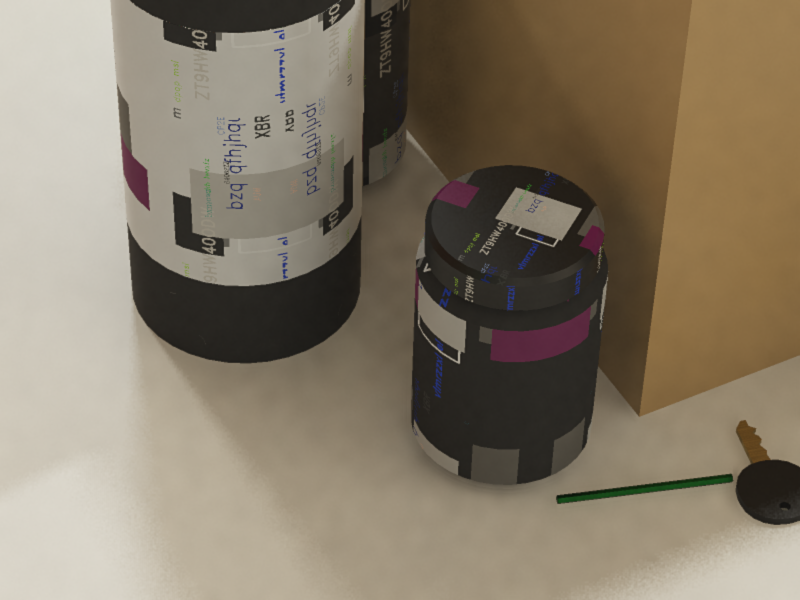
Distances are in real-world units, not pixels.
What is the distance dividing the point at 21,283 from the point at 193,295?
85mm

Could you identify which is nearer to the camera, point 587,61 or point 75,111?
point 587,61

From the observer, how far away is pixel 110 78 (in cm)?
104.9

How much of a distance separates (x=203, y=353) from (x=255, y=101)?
0.12 meters

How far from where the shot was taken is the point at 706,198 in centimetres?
85.1

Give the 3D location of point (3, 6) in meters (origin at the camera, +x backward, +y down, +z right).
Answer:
(-1.083, -0.127, -0.172)

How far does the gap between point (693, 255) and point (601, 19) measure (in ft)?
0.29

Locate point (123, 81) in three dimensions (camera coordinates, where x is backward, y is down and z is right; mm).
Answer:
(-868, -76, -96)

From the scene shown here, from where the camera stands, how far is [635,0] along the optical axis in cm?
81.6

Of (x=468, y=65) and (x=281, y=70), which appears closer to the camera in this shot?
(x=281, y=70)

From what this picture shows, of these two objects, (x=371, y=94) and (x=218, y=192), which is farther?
(x=371, y=94)

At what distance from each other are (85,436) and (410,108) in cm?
20.9

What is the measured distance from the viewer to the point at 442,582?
856mm

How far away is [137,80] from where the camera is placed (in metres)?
0.86

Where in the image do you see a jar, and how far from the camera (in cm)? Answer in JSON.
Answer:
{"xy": [507, 324], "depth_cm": 82.8}

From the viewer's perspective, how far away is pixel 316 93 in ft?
2.80

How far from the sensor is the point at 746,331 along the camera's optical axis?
0.91m

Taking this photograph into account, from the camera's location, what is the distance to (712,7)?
0.79 m
